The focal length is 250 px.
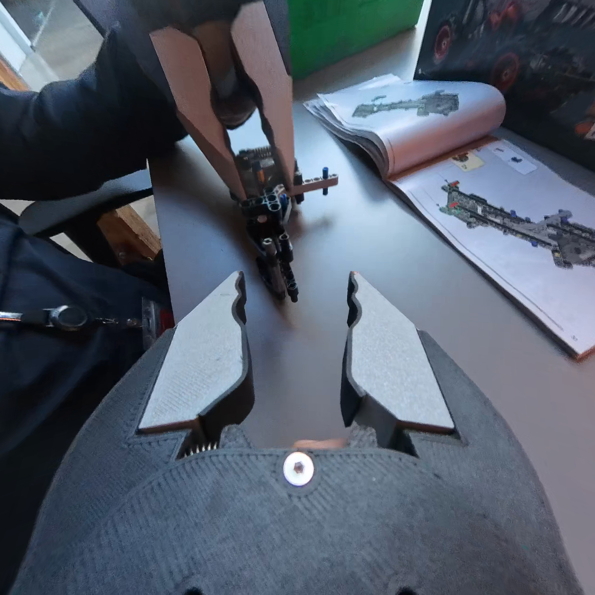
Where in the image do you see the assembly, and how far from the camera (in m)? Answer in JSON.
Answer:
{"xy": [277, 257], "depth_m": 0.153}

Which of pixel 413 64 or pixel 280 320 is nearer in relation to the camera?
pixel 280 320

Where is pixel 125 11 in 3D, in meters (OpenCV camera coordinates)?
(-0.095, -0.158, 0.137)

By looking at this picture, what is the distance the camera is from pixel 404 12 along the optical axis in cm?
38.7

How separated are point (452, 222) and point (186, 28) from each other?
8.97 inches

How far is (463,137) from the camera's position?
0.239 metres

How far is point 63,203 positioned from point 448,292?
578 mm

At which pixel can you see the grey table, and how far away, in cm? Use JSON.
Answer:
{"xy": [370, 244], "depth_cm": 21.1}

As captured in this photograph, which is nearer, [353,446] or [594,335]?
[353,446]

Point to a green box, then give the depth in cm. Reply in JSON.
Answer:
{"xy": [347, 29], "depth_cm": 35.9}

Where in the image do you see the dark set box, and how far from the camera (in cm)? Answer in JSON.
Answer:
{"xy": [515, 64], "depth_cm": 23.4}

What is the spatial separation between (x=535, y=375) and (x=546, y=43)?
27.6 centimetres

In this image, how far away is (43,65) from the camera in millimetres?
3007

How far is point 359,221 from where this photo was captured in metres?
0.225

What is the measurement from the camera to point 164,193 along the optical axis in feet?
0.911

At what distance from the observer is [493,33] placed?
0.780ft

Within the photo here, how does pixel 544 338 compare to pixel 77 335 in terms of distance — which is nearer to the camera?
pixel 544 338

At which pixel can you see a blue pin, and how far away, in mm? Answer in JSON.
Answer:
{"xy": [325, 173], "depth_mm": 212}

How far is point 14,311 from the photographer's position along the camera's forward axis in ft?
0.713

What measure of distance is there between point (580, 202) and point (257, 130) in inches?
13.20

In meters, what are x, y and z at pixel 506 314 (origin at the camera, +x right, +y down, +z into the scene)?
(0.142, 0.011, 0.170)

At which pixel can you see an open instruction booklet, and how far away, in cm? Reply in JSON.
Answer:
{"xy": [482, 209], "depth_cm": 21.3}

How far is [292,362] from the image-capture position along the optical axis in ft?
0.557
